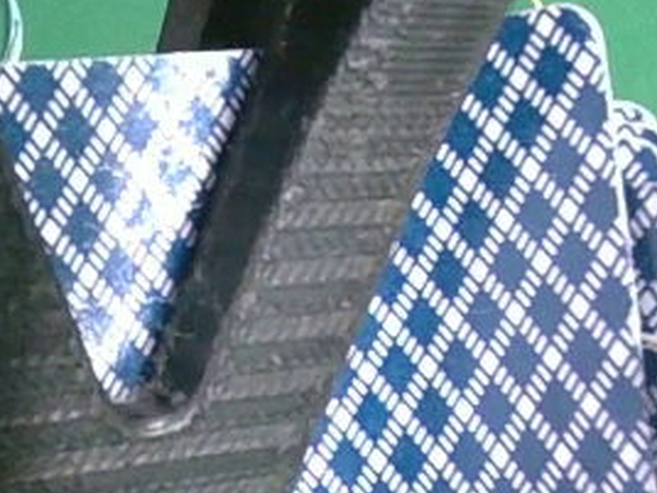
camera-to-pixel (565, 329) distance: 2.6 inches.
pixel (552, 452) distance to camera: 2.6 inches.
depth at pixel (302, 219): 2.2 inches.
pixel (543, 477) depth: 2.5 inches.
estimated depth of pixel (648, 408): 2.7 inches.
